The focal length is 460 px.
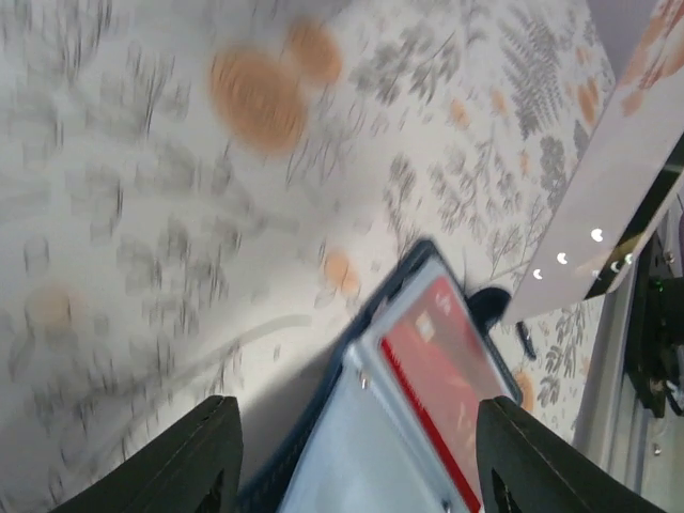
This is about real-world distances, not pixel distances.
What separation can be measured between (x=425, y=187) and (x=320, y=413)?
0.12m

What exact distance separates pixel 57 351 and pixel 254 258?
6.0 cm

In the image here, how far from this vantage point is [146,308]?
4.88 inches

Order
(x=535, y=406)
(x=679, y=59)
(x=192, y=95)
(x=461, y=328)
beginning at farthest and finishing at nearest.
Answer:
(x=535, y=406) > (x=461, y=328) > (x=192, y=95) > (x=679, y=59)

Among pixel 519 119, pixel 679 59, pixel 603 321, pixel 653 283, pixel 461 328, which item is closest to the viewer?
pixel 679 59

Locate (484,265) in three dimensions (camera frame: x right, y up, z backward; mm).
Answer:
(77, -5, -248)

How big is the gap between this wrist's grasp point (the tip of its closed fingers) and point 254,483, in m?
0.06

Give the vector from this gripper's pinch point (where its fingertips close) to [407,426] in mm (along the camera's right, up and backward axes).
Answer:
(20, -29, -75)

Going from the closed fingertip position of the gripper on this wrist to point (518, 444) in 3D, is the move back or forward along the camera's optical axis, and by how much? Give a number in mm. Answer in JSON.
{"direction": "back", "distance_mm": 23}

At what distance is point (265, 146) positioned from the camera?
161mm

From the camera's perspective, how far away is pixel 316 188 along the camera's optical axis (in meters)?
0.17

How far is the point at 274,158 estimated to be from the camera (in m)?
0.16

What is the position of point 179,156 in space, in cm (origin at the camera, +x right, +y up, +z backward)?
(-4.8, 3.0, -13.8)

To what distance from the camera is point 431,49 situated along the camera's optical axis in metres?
0.25

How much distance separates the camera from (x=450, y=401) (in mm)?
189

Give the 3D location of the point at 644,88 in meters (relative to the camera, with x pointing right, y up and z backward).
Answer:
(0.064, 0.036, -0.095)

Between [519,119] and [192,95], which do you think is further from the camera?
[519,119]

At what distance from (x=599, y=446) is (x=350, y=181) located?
0.858ft

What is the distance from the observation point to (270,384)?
145 millimetres

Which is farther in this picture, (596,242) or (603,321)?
(603,321)

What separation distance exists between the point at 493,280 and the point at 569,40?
31.7 cm

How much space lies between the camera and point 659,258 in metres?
0.47

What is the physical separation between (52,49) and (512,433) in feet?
0.46

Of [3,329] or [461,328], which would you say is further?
[461,328]

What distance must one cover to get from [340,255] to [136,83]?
0.09m

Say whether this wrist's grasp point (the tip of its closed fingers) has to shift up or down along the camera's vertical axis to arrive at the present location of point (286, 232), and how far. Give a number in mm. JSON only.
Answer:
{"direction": "up", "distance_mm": 42}

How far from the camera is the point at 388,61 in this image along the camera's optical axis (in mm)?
222
